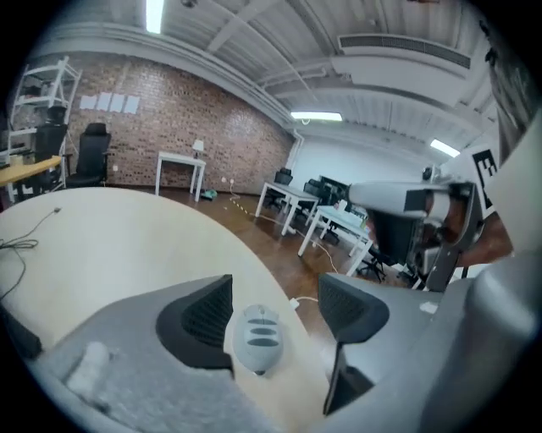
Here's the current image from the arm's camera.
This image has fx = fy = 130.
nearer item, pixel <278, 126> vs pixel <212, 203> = pixel <212, 203>
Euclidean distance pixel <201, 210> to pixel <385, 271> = 3.81m
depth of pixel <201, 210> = 2.07m
